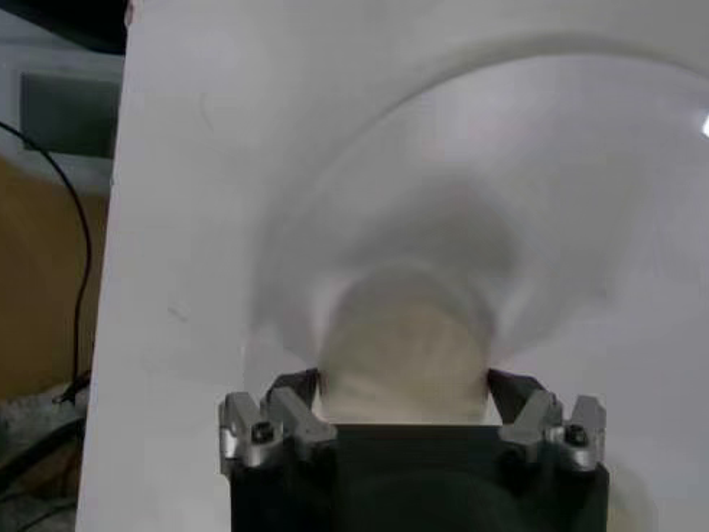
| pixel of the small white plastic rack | No small white plastic rack in view. |
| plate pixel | x=664, y=260 |
